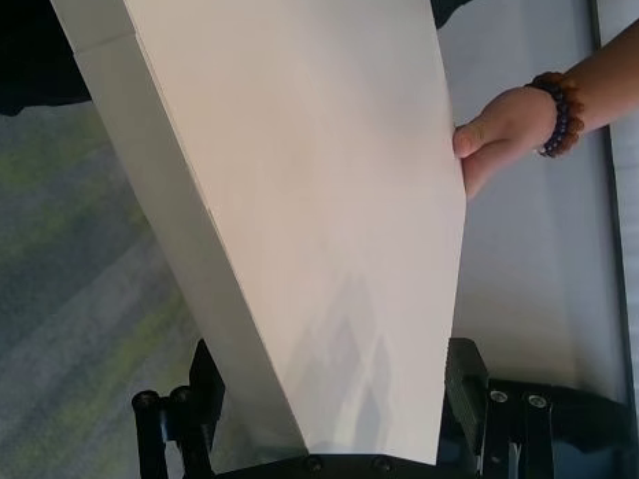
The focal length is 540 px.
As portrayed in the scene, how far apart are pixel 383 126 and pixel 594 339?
4.843ft

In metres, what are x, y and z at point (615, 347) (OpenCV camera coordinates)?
(0.787, 0.287, 1.481)

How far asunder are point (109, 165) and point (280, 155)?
111.1 cm

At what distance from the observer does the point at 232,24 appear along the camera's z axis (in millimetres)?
121

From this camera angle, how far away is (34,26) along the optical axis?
67.5cm

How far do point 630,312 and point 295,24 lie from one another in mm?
1498

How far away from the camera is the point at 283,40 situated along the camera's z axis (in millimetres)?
146

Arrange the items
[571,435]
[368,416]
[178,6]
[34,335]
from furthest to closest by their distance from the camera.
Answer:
[571,435] → [34,335] → [368,416] → [178,6]

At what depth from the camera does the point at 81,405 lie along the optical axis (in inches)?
40.22

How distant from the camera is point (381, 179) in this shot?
222mm

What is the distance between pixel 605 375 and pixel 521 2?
1.023m

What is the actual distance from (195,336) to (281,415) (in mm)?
1295

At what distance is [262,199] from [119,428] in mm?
1128

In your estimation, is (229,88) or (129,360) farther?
(129,360)

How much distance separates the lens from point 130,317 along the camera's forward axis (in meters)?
1.166

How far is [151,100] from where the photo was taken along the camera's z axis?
99mm

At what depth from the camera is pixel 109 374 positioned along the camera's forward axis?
3.588ft

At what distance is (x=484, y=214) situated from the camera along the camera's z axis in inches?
55.57

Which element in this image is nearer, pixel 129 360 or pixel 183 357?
pixel 129 360

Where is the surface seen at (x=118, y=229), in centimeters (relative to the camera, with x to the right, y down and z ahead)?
(-43.5, -2.1, 115.4)

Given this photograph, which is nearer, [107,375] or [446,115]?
[446,115]

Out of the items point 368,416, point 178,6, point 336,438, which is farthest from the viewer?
point 368,416

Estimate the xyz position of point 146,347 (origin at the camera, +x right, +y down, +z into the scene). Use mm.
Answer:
(-386, 240, 1203)
